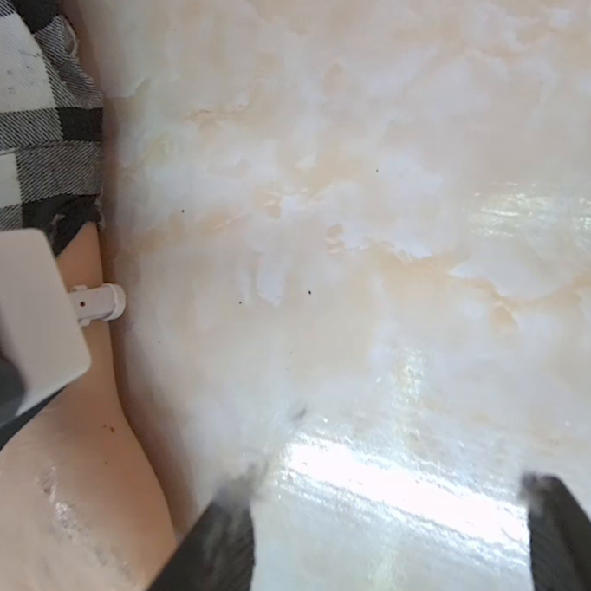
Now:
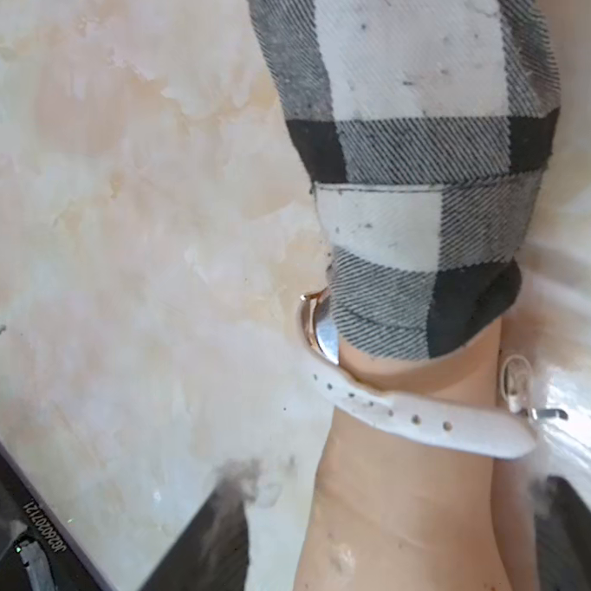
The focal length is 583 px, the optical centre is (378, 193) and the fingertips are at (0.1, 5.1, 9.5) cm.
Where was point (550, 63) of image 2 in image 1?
[84, 81]
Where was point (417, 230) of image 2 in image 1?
[2, 179]
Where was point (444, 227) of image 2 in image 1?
[20, 174]
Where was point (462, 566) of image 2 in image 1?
[81, 414]
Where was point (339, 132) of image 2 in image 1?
out of view
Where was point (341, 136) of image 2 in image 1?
out of view
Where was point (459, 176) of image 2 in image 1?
[26, 142]
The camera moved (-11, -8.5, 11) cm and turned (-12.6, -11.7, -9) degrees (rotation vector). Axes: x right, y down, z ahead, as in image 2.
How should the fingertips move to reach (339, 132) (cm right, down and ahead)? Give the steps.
In image 1: out of view, so can't triangulate
Estimated depth ≈ 12.7 cm
Right of the camera = (x − centre x) × depth / focal length = (339 − 378) × 12.7 / 583 = -0.8 cm
Down from the camera = (y − centre y) × depth / focal length = (132 − 193) × 12.7 / 583 = -1.3 cm
From the fingertips = (right, down, depth) − fingertips = (-0.8, -1.3, 12.7) − (0.1, 5.1, 9.5) = (-0.9, -6.4, 3.2) cm
If I closed now, would that point be between the fingertips? no
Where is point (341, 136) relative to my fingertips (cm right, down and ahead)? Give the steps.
In image 1: out of view, so can't triangulate
Estimated depth ≈ 12.7 cm
Right of the camera = (x − centre x) × depth / focal length = (341 − 378) × 12.7 / 583 = -0.8 cm
Down from the camera = (y − centre y) × depth / focal length = (136 − 193) × 12.7 / 583 = -1.2 cm
From the fingertips = (right, down, depth) − fingertips = (-0.8, -1.2, 12.7) − (0.1, 5.1, 9.5) = (-0.9, -6.3, 3.2) cm
If I closed now, would that point be between the fingertips? no
